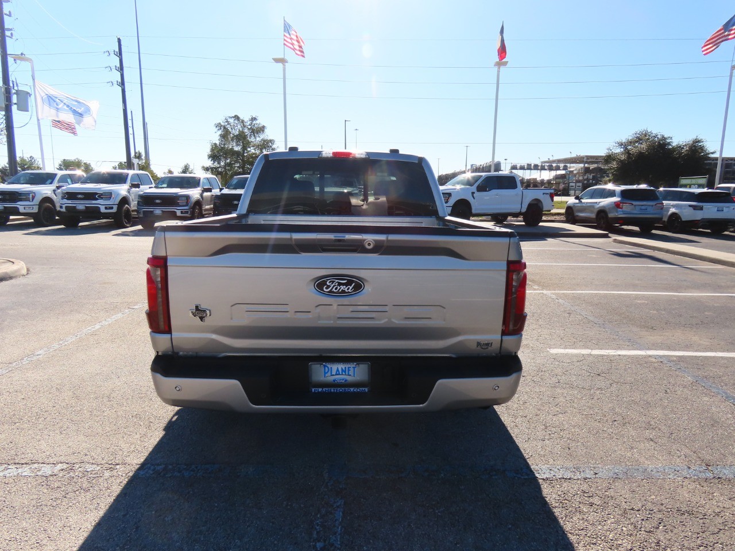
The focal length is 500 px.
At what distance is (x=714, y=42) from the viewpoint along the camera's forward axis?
2466cm

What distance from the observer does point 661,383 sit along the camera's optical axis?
4.42 meters

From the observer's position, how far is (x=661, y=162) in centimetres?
4391

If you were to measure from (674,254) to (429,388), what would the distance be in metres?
13.0

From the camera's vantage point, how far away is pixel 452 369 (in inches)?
109

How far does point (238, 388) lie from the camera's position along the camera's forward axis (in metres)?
2.70

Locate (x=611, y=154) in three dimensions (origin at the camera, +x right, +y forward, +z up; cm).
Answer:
(2344, 4812, 1168)

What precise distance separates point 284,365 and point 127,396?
1.97m

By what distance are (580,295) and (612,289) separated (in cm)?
93

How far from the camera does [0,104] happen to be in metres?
22.9

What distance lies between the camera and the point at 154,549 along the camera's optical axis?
2318 millimetres

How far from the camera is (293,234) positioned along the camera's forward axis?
8.57 ft

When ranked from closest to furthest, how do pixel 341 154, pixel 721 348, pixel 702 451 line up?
pixel 702 451 → pixel 341 154 → pixel 721 348

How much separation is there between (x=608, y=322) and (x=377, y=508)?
4.90 m

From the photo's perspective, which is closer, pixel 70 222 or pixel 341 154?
pixel 341 154

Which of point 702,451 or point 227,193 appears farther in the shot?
point 227,193

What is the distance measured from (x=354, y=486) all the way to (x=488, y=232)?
1.62m

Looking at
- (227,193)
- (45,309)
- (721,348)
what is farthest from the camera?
(227,193)

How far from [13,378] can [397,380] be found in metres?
3.60

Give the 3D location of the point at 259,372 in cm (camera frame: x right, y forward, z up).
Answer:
(-58, 269, -52)

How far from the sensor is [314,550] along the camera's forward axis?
91.5 inches

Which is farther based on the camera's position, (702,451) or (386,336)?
(702,451)

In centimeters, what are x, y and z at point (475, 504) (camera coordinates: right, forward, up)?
(58, 268, -123)
